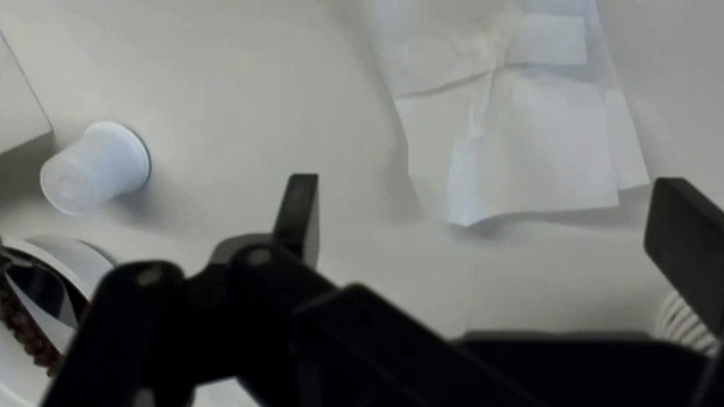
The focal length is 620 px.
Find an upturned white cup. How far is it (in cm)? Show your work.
Location: (97, 166)
Endpoints: (72, 143), (118, 198)
Apparent size = √((118 - 72)² + (198 - 143)²) = 72 px
Actual size ≈ 4.2 cm
Distance from the camera = focal length × actual size / apparent size = 620 × 4.2 / 72 = 36.2 cm
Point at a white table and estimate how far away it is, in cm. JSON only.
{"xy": [211, 15], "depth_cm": 35.3}
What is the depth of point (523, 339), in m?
0.098
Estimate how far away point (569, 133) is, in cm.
31.6
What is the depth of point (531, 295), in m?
0.351
